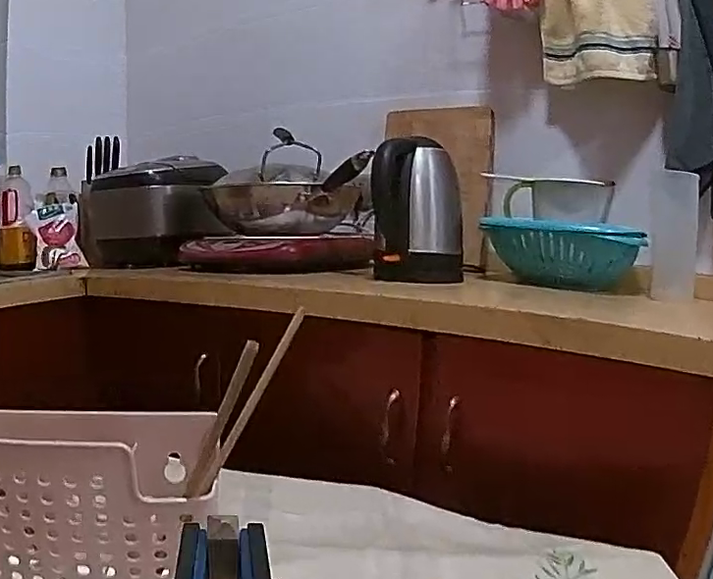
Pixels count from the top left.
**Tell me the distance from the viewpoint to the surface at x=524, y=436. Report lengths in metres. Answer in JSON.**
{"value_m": 0.698}

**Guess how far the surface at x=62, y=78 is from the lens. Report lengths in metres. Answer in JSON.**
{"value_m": 1.615}

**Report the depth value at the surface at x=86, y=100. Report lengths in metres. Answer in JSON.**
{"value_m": 1.699}

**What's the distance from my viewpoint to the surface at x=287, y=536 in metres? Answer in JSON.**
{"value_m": 0.528}

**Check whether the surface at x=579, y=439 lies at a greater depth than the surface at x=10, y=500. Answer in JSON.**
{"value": true}

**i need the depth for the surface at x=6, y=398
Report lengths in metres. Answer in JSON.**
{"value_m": 0.962}

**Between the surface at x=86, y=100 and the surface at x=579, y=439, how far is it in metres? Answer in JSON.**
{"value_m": 1.681}

